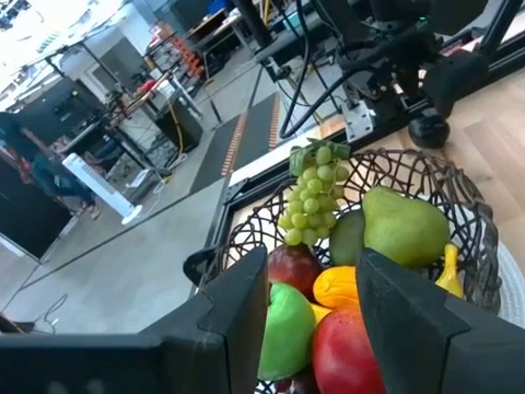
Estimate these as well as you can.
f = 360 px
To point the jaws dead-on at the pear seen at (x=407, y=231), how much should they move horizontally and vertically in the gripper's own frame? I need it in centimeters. Go 10.4 cm right and 8.0 cm down.
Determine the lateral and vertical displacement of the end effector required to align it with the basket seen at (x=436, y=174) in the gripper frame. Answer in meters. Move 0.149 m right and 0.044 m down.
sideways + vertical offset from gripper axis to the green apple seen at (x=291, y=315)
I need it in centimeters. Move 0.2 cm left and 13.3 cm down.
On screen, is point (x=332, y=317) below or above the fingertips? In the photo, point (x=332, y=317) is below the fingertips.
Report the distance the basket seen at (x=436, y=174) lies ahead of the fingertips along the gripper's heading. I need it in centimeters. Approx. 25.4 cm.
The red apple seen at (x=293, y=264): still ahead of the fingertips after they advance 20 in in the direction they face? no
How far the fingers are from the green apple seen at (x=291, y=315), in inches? About 7.7 in straight-line.
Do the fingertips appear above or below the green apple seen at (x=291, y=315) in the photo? The fingertips appear above the green apple seen at (x=291, y=315) in the photo.
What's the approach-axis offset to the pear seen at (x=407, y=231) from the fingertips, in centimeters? Roughly 19.5 cm ahead of the tips.
